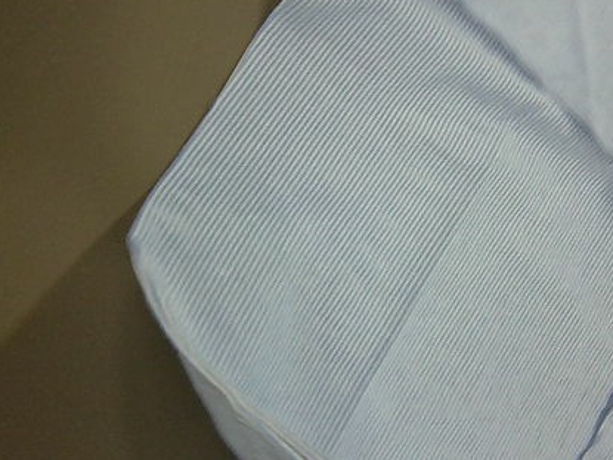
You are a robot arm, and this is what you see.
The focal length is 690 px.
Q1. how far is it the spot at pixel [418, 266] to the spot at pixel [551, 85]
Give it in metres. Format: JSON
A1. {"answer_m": 0.120}

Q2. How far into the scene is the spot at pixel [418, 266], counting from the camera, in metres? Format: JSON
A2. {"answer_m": 0.322}

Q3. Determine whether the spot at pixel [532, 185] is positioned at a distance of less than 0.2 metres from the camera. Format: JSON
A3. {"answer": false}

